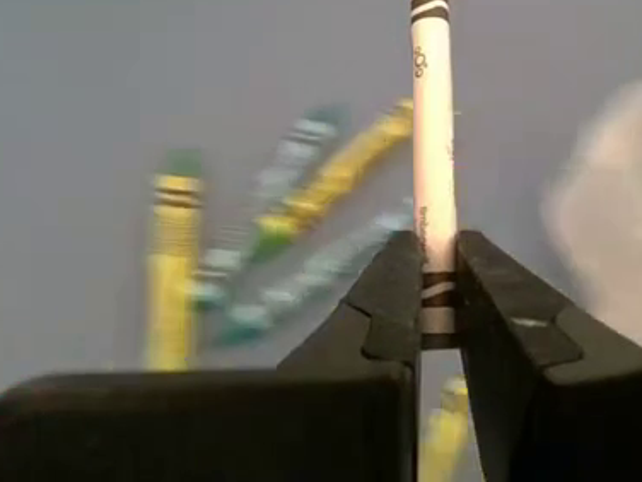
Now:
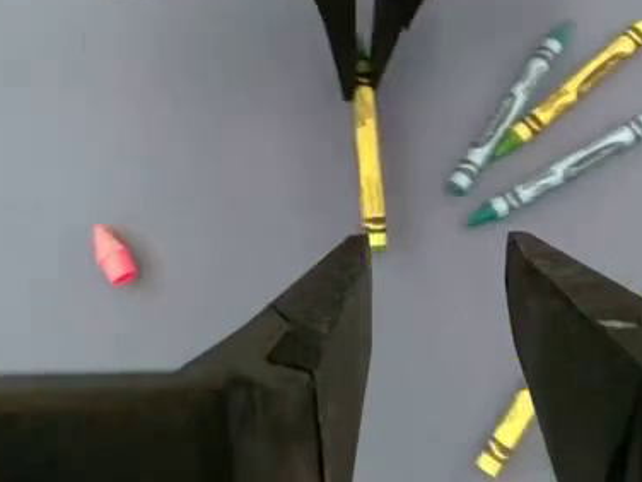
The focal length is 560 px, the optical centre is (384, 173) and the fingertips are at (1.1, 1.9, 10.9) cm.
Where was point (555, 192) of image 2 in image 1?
[322, 296]
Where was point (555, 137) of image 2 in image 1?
[326, 233]
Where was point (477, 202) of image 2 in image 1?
[233, 316]
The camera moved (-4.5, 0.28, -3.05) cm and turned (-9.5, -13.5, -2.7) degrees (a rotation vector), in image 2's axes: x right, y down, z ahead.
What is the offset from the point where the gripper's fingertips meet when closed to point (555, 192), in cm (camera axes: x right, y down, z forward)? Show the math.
Match in image 1: (322, 296)
Lens distortion: small
Without the rotation = (322, 296) rotated by (9.5, 13.5, 2.7) degrees = (451, 201)
Shift in x = 451 - 555 = -104 px
Pixels from centre = 451 - 384 = 67 px
Depth = (focal length * move right - pixels from centre * move ahead) / shift = (560 * (-4.5) - 67 * (-3.05)) / (-104) = (-2520 - (-204.35)) / (-104) = -2315.65 / (-104) = 22.3 cm
Right of the camera = (x - centre x) * depth / focal length = (555 - 384) * 22.3 / 560 = 6.8 cm
Down from the camera = (y - centre y) * depth / focal length = (192 - 173) * 22.3 / 560 = 0.8 cm
From the fingertips = (right, down, depth) - fingertips = (6.8, 0.8, 22.3) - (1.1, 1.9, 10.9) = (5.7, -1.1, 11.4) cm
If I closed now, would that point be between the fingertips? no
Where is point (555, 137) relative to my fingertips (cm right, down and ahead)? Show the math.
Match in image 1: (326, 233)
Lens distortion: small
Without the rotation = (326, 233) rotated by (9.5, 13.5, 2.7) degrees = (458, 140)
Shift in x = 458 - 555 = -97 px
Pixels from centre = 458 - 384 = 74 px
Depth = (focal length * move right - pixels from centre * move ahead) / shift = (560 * (-4.5) - 74 * (-3.05)) / (-97) = (-2520 - (-225.7)) / (-97) = -2294.3 / (-97) = 23.7 cm
Right of the camera = (x - centre x) * depth / focal length = (555 - 384) * 23.7 / 560 = 7.2 cm
Down from the camera = (y - centre y) * depth / focal length = (137 - 173) * 23.7 / 560 = -1.5 cm
From the fingertips = (right, down, depth) - fingertips = (7.2, -1.5, 23.7) - (1.1, 1.9, 10.9) = (6.1, -3.4, 12.8) cm
If I closed now, would that point be between the fingertips? no
